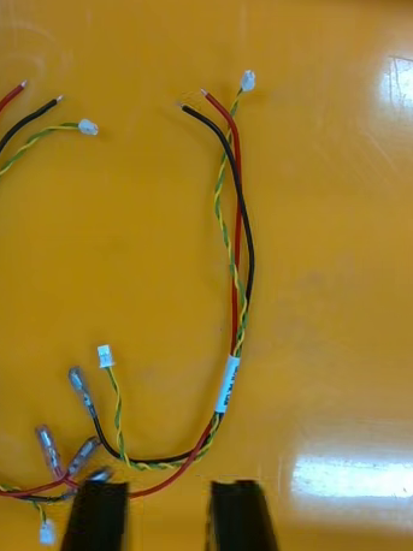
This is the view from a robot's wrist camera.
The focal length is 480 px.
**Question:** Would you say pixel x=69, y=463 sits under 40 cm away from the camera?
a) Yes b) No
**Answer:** a)

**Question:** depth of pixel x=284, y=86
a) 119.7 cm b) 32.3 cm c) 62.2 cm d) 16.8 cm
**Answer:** d)

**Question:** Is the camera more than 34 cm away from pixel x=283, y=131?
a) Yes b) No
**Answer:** b)

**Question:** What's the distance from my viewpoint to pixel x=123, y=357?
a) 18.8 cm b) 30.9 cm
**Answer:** a)

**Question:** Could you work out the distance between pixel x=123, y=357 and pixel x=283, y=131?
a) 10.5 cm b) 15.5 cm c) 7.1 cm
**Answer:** a)

